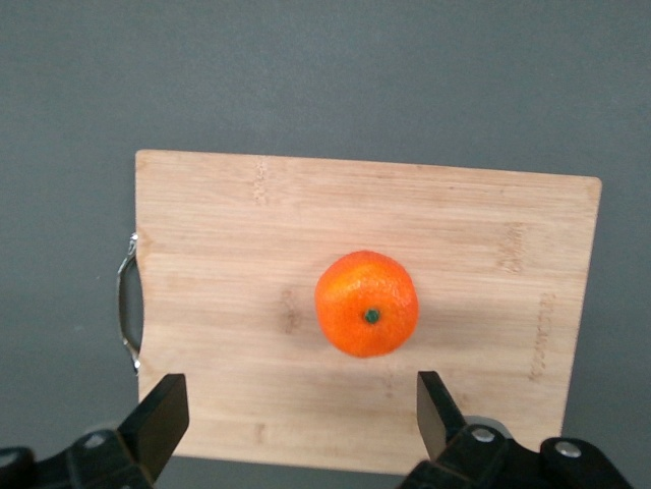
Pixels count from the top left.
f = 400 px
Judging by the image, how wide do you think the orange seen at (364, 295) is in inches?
2.5

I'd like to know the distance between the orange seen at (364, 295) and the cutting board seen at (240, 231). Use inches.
4.3

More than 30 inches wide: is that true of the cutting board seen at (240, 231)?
no

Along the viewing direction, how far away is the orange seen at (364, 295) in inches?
9.3

